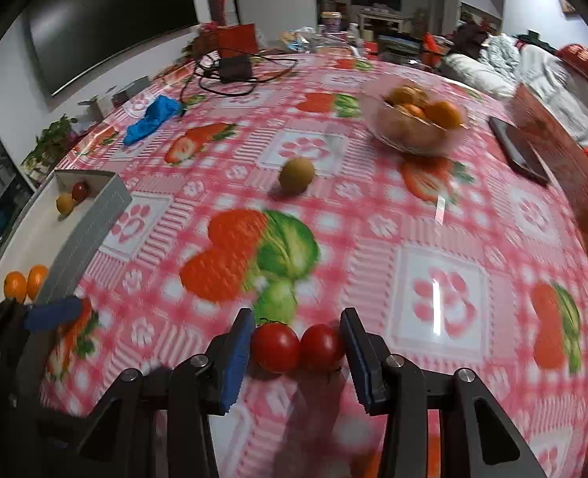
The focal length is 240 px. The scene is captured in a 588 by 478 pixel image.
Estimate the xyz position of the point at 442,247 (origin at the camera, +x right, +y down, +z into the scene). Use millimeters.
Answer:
(103, 5, 148)

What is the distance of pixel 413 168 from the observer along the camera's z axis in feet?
0.65

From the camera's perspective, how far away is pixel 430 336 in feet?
0.38

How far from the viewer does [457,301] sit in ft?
0.41

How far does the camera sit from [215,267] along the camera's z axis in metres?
0.15

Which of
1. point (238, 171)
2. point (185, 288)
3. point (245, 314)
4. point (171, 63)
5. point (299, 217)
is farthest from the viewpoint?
point (171, 63)

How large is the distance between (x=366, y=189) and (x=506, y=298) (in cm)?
13.7

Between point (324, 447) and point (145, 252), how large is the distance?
17.5 cm

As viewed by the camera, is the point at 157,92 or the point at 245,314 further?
the point at 157,92

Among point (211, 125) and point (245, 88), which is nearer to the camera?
point (211, 125)

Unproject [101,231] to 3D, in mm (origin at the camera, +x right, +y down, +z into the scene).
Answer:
(-176, -10, 173)

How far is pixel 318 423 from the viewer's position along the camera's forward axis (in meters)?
0.09

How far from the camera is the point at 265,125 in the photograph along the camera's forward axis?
0.25 meters

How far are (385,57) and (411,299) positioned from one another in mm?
845

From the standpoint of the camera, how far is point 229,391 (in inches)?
2.54

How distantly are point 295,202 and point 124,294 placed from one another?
0.14 m

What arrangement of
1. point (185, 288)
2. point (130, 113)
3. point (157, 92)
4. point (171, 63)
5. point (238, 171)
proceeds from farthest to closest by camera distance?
point (171, 63) > point (157, 92) > point (130, 113) > point (238, 171) > point (185, 288)

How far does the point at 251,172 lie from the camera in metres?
0.21

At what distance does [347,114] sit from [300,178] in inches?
5.93

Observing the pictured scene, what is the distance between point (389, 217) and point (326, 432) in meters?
0.14

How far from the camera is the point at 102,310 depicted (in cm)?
13.5

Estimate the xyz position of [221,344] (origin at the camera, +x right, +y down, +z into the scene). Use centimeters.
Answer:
(-2.8, 4.0, 8.5)

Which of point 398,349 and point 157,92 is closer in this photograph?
point 398,349
